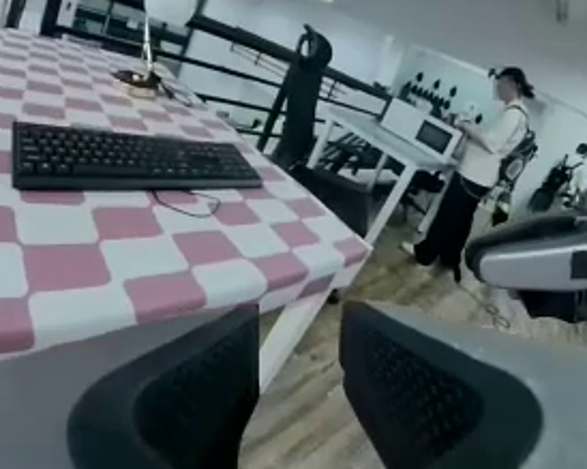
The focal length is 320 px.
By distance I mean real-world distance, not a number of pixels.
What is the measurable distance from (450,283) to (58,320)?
2.52 metres

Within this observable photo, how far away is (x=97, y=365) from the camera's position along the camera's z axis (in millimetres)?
82

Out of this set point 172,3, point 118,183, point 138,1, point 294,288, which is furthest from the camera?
point 138,1

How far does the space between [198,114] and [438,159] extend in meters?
1.71

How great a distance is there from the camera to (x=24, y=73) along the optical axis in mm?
582

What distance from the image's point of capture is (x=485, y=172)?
2118 millimetres

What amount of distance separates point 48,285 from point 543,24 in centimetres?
628.7

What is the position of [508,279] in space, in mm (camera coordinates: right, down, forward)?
(177, 46, 249)

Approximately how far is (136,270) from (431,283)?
2.23 meters

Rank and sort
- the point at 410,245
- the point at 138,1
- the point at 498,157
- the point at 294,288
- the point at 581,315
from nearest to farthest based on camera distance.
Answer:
the point at 581,315 < the point at 294,288 < the point at 138,1 < the point at 498,157 < the point at 410,245

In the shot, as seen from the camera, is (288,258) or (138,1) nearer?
(288,258)

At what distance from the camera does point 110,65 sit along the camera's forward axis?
90.4 centimetres

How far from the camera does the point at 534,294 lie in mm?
252

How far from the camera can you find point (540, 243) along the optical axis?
23.5 cm

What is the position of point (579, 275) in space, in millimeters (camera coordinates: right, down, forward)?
(218, 45, 209)

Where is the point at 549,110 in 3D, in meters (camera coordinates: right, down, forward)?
(4.067, -1.716, 4.017)

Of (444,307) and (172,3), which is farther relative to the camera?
(444,307)

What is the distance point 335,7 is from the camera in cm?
523.1

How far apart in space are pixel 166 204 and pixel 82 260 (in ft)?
0.56

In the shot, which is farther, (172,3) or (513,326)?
(513,326)

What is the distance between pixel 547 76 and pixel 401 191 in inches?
170.48

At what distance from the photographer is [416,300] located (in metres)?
2.00

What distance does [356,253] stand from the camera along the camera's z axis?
2.007ft
